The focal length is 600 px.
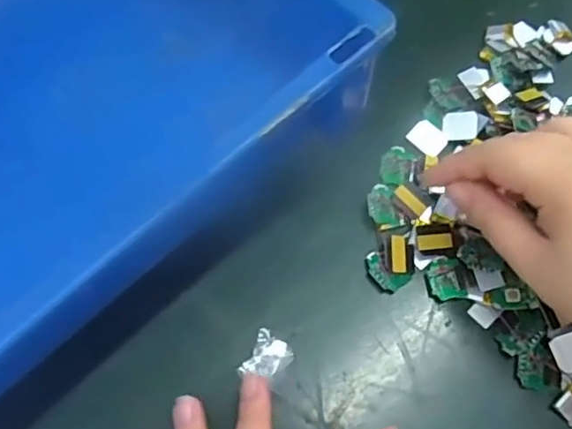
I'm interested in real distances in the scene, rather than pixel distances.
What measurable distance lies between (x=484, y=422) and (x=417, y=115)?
18.5cm

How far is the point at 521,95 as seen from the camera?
1.240ft

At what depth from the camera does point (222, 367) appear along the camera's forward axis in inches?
12.83

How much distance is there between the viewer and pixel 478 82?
1.273ft

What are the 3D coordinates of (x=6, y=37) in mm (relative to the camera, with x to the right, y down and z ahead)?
(-157, -99, 337)

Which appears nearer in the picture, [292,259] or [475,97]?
[292,259]

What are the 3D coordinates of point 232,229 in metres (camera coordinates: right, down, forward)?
(-0.030, 0.009, 0.340)

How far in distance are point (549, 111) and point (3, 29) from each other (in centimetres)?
32.8

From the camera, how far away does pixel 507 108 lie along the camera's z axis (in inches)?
14.83

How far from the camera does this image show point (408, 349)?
33.2 centimetres

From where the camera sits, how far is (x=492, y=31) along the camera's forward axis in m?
0.403

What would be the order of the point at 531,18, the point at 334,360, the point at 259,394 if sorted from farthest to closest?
the point at 531,18 → the point at 334,360 → the point at 259,394

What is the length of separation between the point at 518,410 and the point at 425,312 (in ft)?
0.226

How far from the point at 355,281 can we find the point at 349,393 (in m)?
0.062

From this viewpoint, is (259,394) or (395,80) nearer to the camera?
(259,394)

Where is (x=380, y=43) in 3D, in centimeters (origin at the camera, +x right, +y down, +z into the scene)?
(3.9, -7.1, 25.1)

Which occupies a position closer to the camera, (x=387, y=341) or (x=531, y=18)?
(x=387, y=341)

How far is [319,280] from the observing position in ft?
1.124

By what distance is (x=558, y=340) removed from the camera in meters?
0.320

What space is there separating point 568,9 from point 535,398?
10.74 inches

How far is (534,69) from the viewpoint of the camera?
1.255 feet

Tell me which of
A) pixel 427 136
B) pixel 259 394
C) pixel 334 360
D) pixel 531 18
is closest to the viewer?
pixel 259 394
